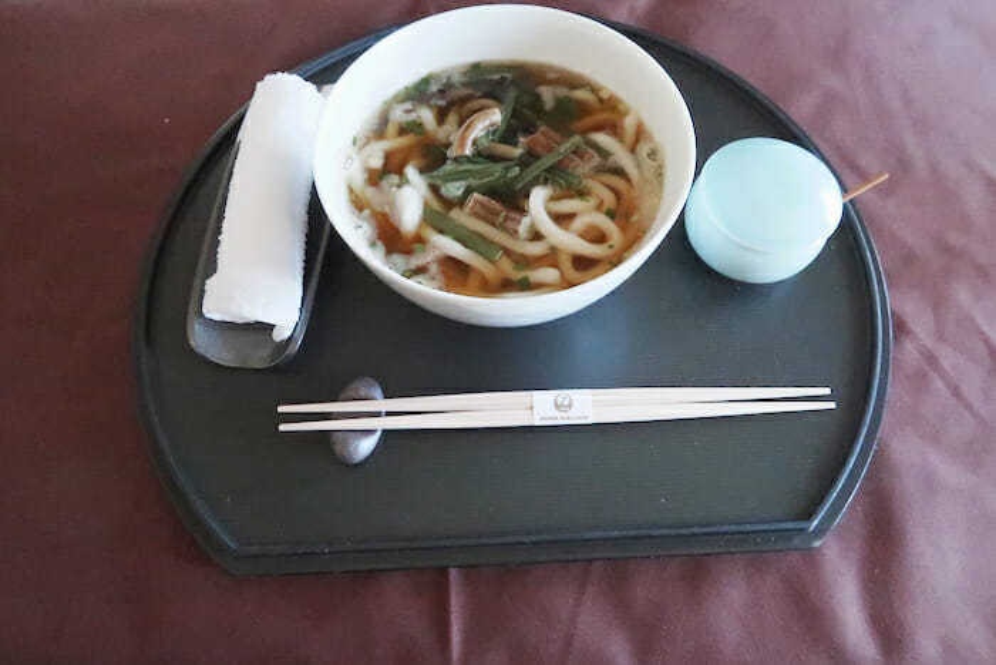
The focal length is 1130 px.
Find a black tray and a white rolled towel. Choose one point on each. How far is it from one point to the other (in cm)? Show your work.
Black tray: at (521, 464), depth ≈ 44.4 cm
White rolled towel: at (268, 208), depth ≈ 46.5 cm
Difference across the image ≈ 14.6 cm
Depth difference = 46.5 - 44.4 = 2.1 cm
Straight-line distance = sqrt(difference across the image^2 + depth difference^2) = sqrt(14.6^2 + 2.1^2) = 14.8 cm
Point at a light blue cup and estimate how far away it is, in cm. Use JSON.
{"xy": [761, 210], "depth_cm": 46.7}
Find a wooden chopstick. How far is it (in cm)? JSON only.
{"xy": [598, 415], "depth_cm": 44.8}
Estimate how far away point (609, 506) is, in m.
0.44
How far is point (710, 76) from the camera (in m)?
0.54
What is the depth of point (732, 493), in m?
0.44
